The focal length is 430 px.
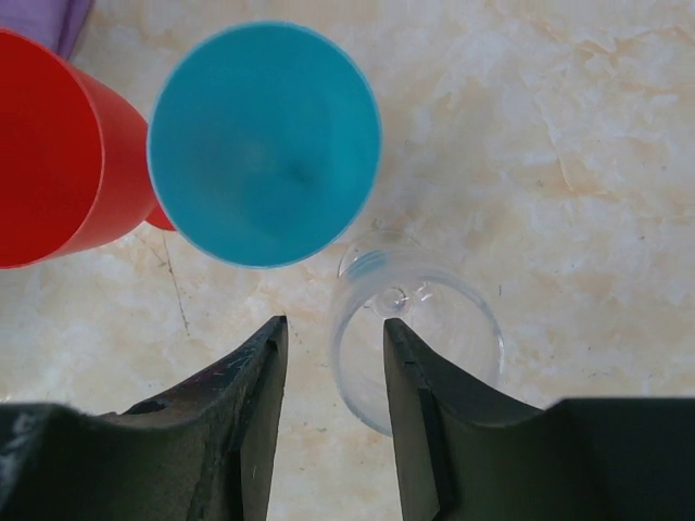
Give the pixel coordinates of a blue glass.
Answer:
(265, 141)

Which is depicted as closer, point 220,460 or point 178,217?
point 220,460

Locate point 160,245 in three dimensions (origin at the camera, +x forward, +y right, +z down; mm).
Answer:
(318, -141, -14)

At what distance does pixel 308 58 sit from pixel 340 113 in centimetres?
3.5

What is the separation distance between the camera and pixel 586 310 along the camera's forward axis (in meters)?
0.319

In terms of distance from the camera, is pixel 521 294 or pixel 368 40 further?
pixel 521 294

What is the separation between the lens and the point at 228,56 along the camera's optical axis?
151mm

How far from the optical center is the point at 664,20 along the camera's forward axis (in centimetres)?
29.2

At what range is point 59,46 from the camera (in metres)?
0.286

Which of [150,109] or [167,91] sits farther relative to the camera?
[150,109]

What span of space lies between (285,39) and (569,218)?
0.251 metres

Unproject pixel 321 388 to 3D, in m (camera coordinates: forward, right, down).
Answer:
(0.331, -0.020, 0.097)

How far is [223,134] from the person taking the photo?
17.8cm

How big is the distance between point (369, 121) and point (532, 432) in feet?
0.425

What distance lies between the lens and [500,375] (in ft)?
1.056

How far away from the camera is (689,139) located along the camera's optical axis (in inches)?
11.89

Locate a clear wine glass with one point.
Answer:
[455,315]

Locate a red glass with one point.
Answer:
(49, 147)

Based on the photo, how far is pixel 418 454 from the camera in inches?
3.12

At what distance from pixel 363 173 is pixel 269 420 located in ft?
0.309
